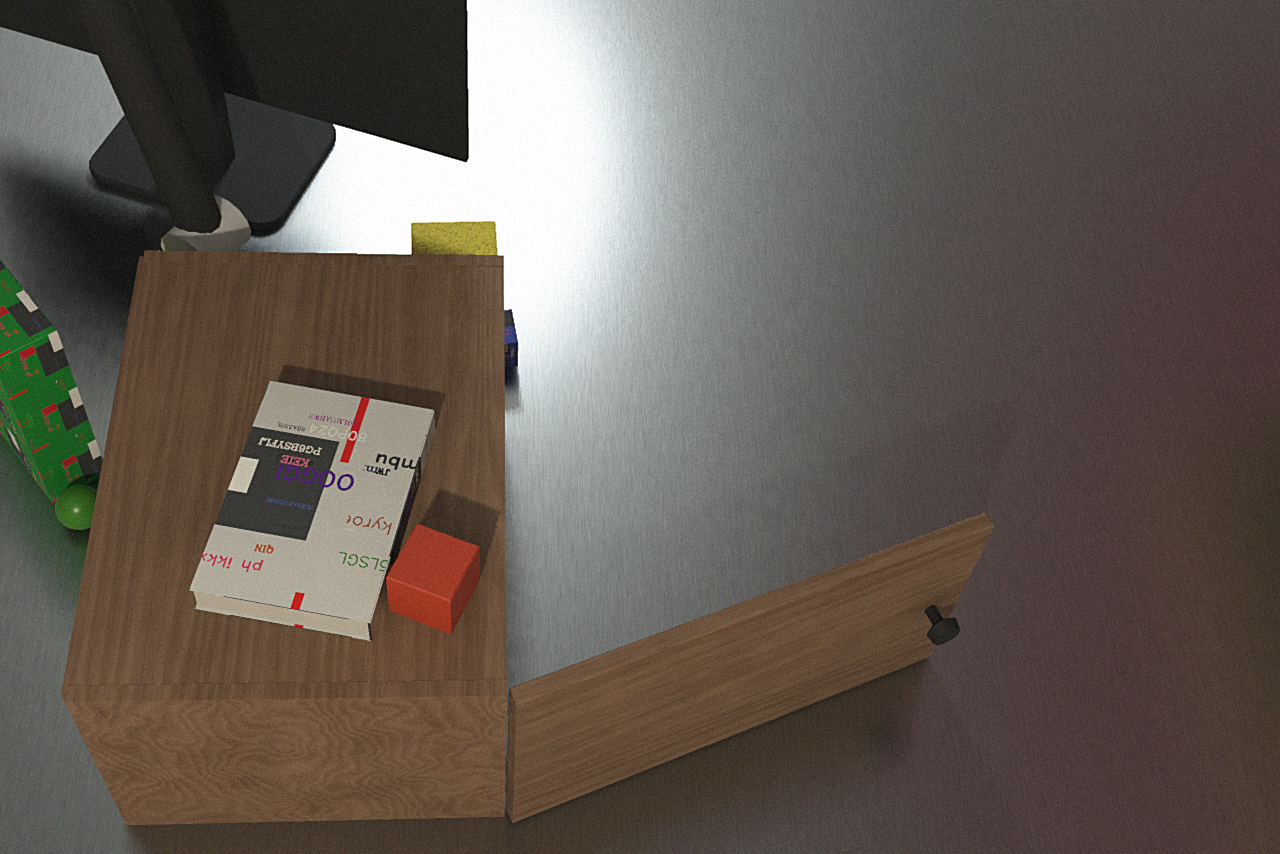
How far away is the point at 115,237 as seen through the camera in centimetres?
156.0

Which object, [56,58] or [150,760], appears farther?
[56,58]

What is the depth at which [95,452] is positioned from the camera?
1.365 metres

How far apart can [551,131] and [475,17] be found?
206mm

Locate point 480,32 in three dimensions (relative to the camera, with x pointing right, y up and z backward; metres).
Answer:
(-0.185, 0.458, -1.787)

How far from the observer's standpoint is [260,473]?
1118 mm

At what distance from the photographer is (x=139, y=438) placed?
3.804 ft

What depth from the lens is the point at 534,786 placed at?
118.9 centimetres

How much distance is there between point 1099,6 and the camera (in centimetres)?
190.7

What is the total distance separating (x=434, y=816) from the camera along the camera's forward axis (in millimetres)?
1228

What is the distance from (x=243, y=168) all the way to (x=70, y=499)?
446mm

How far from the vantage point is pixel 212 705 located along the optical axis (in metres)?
1.047

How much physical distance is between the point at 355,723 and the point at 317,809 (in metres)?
0.160

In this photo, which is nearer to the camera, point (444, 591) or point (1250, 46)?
point (444, 591)

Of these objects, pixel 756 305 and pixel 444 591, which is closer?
pixel 444 591

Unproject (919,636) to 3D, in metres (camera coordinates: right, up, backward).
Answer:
(0.235, -0.176, -1.297)

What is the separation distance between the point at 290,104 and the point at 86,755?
66.6 cm

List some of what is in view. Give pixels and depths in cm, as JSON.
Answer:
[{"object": "book", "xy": [316, 511], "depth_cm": 110.3}, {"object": "ball", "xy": [76, 506], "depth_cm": 133.0}]
